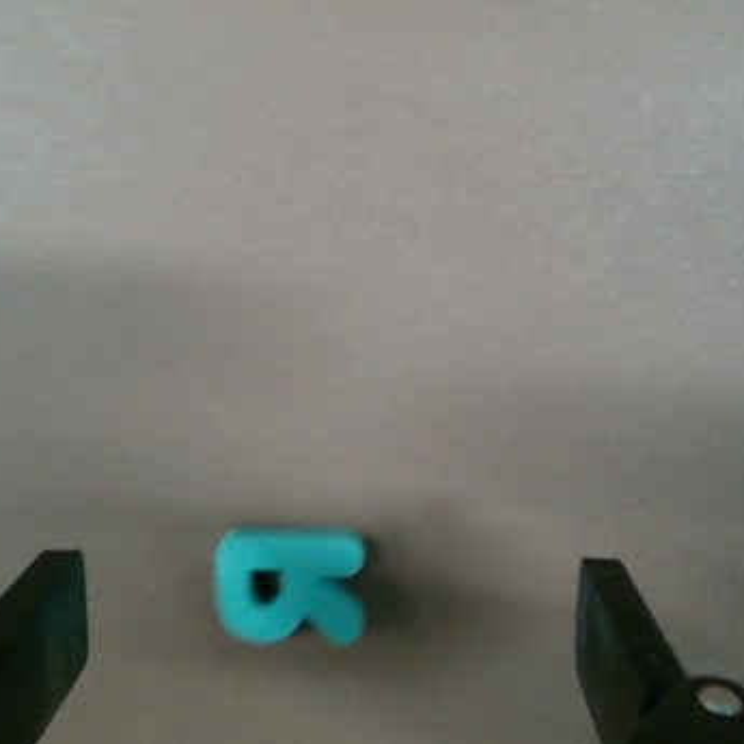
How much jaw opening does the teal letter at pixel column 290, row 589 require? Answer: Measured across, the teal letter at pixel column 290, row 589 comes to 3.1 centimetres.
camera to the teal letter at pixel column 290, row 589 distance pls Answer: In this image, the depth of the teal letter at pixel column 290, row 589 is roughly 19.3 centimetres.
